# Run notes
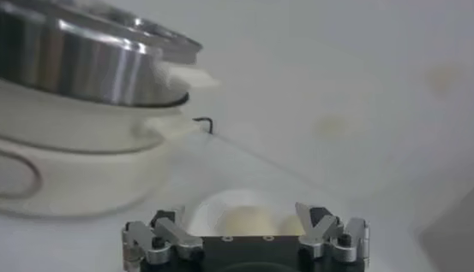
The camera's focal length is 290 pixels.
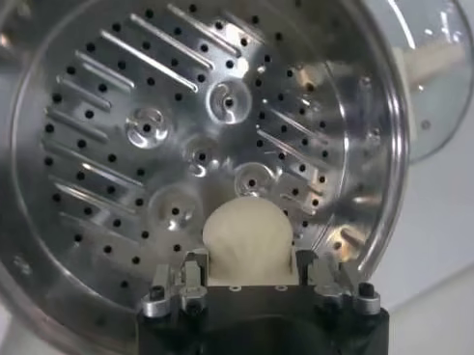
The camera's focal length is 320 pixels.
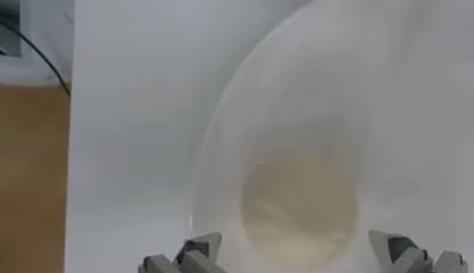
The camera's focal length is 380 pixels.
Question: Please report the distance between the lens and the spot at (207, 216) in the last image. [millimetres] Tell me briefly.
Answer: I'd say 254 mm.

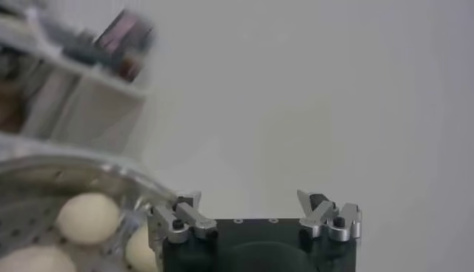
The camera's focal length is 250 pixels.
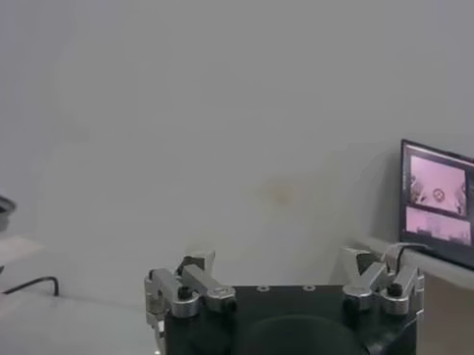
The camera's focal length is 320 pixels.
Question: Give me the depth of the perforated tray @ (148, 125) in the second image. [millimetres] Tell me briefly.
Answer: Its depth is about 258 mm.

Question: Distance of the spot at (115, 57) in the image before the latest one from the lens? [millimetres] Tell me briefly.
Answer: I'd say 1024 mm.

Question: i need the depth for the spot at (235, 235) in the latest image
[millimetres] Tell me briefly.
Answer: Around 706 mm.

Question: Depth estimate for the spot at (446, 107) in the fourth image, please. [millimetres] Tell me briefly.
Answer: 398 mm from the camera.

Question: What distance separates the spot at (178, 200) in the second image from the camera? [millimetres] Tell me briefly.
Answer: The camera is 270 mm from the spot at (178, 200) in the second image.

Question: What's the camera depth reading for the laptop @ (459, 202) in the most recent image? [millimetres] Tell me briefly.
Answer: Maybe 690 mm.

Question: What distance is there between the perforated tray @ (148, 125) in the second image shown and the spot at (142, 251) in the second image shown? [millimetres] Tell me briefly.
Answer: Roughly 103 mm in a straight line.

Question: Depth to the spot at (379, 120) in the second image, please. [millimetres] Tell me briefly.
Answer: Approximately 257 mm.

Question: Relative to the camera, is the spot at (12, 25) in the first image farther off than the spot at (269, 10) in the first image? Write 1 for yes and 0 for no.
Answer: 0

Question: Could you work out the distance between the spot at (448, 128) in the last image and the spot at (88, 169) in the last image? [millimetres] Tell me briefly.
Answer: roughly 838 mm

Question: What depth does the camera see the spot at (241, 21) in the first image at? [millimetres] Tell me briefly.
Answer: Looks like 650 mm.

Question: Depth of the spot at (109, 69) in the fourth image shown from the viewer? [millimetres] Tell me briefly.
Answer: 916 mm or so.

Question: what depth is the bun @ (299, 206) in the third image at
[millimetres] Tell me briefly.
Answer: I'd estimate 258 mm.

